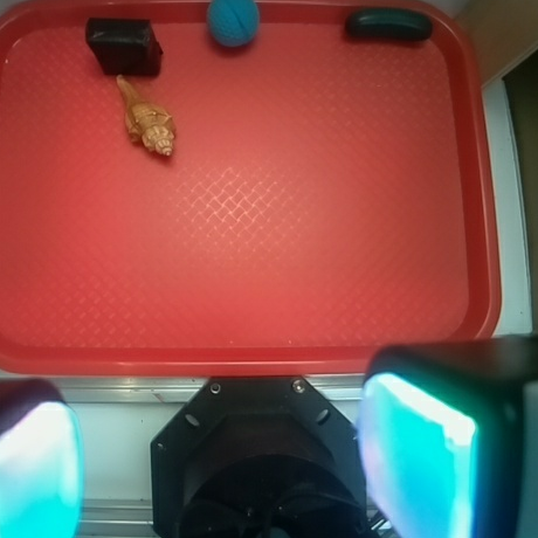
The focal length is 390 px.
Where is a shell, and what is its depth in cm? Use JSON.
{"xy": [147, 122], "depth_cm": 29.8}
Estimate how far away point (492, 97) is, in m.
0.331
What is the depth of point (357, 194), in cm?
31.1
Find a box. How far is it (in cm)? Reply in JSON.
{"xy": [123, 46], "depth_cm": 28.5}
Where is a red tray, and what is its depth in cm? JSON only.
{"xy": [220, 271], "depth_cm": 30.2}
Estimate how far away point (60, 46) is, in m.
0.311
